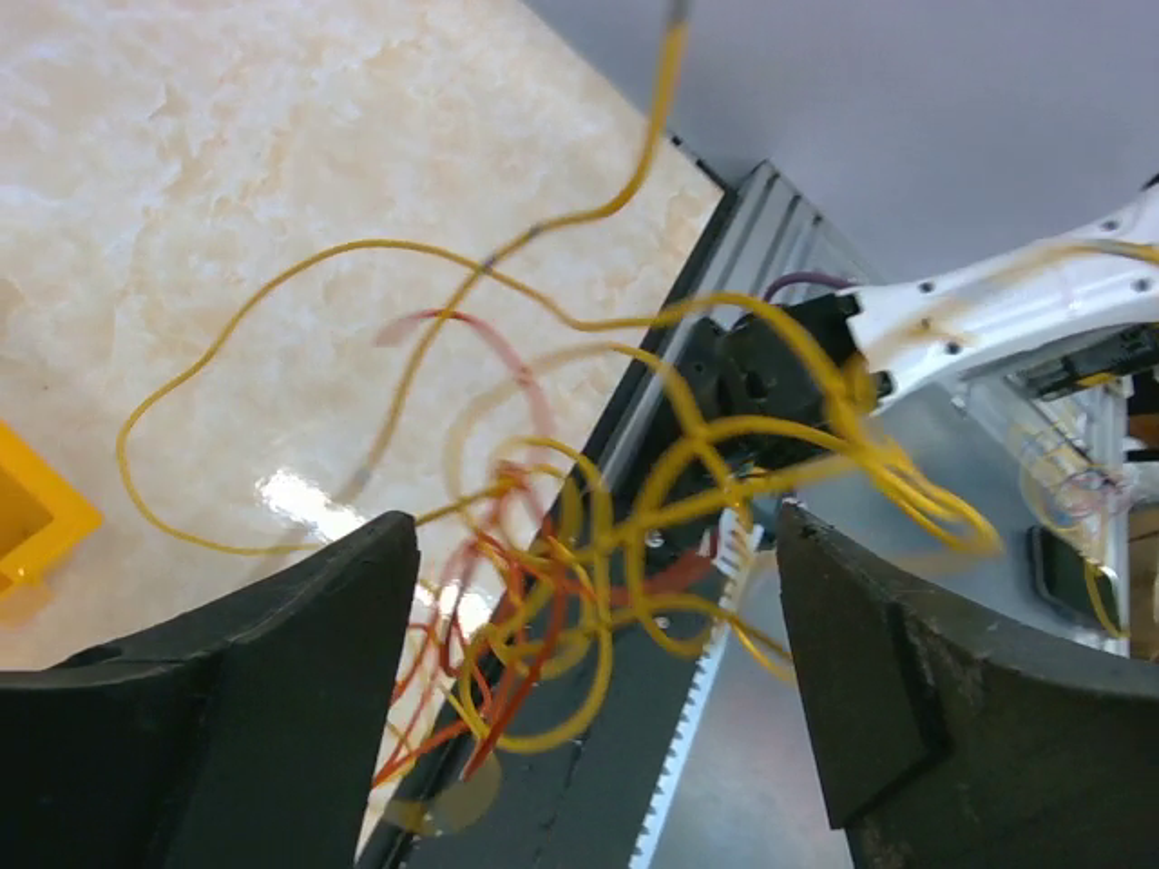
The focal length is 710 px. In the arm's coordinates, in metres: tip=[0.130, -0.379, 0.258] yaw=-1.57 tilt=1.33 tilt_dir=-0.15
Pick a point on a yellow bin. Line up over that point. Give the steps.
Yellow bin: pixel (46, 516)
Going straight down, the gripper lands at: (340, 652)
Error right in the image ≈ -0.119 m
Error up in the image ≈ 0.028 m
Image right, in the arm's axes = (cos(yaw), sin(yaw)) = (cos(-1.57), sin(-1.57)) = (0.001, -1.000)
Image up, in the arm's axes = (-sin(yaw), cos(yaw)) = (1.000, 0.001)
Move = error right × image right + error up × image up = -0.119 × (0.001, -1.000) + 0.028 × (1.000, 0.001) = (0.028, 0.119) m
Target = tip + move = (0.130, -0.379) + (0.028, 0.119) = (0.158, -0.260) m
Length of the move = √(0.028² + 0.119²) = 0.122 m
Lined up before moving (within 0.02 m)? 0.122 ≥ 0.02, so no
